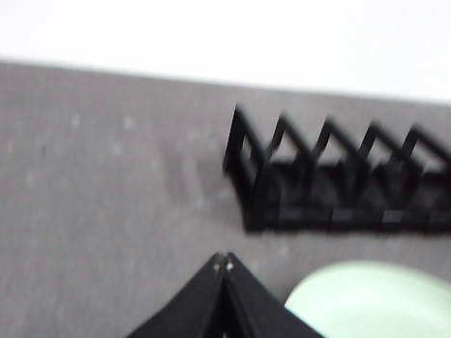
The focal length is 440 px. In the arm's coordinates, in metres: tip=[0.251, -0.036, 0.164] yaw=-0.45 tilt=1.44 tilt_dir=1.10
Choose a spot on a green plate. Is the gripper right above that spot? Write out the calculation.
Green plate: at (389, 323)
Where the gripper would land: below the picture
Offset right in the picture ~ 0.156 m
Offset up in the picture ~ 0.142 m
Picture right, in the arm's axes = (cos(yaw), sin(yaw)) = (cos(-0.45), sin(-0.45)) = (0.900, -0.435)
Picture up, in the arm's axes = (-sin(yaw), cos(yaw)) = (0.435, 0.900)
Move = offset right * picture right + offset up * picture up = 0.156 * (0.900, -0.435) + 0.142 * (0.435, 0.900) = (0.202, 0.060) m
Target = tip + move = (0.251, -0.036) + (0.202, 0.060) = (0.453, 0.024) m
Distance to move = sqrt(0.202**2 + 0.060**2) = 0.211 m
Lined up (within 0.02 m)? 0.211 >= 0.02, so no
